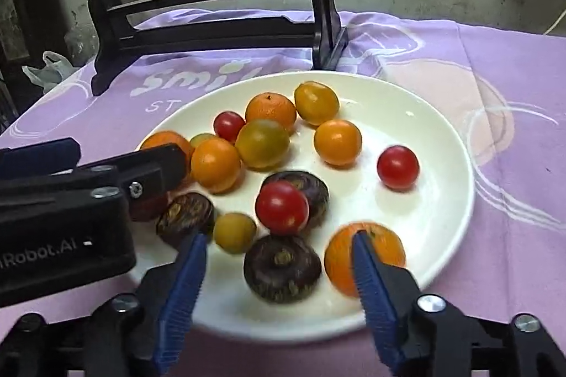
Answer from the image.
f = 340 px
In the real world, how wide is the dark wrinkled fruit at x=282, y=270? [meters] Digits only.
0.043
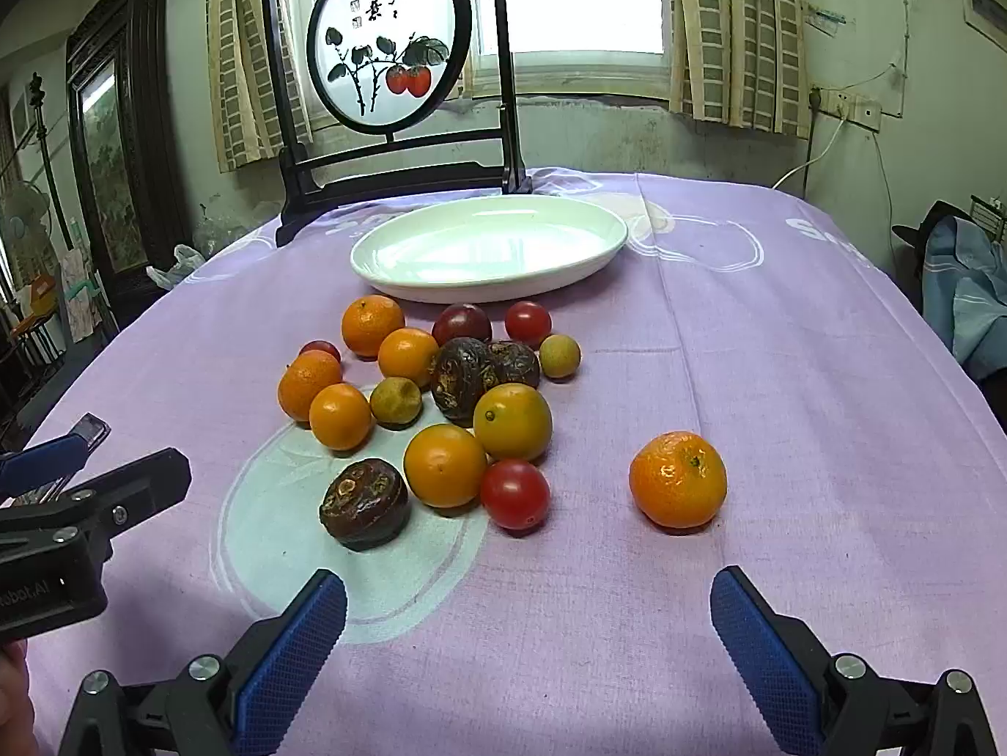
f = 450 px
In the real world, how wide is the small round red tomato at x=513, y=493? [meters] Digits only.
0.029
